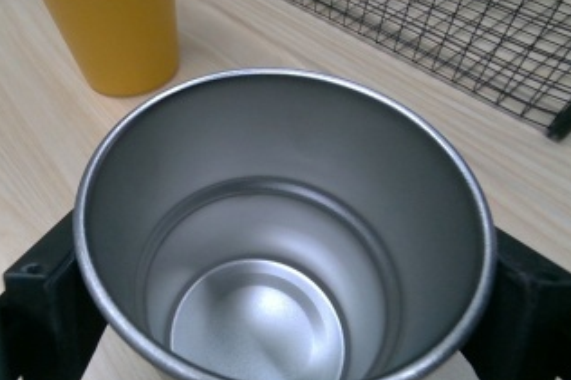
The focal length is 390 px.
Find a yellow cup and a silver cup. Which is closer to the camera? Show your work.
Yellow cup: pixel (107, 28), depth ≈ 19.2 cm
Silver cup: pixel (284, 245), depth ≈ 12.6 cm
Comparison: 12.6 < 19.2
Closer: silver cup
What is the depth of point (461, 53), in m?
0.239
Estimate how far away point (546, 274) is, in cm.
6.3
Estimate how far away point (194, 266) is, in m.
0.125
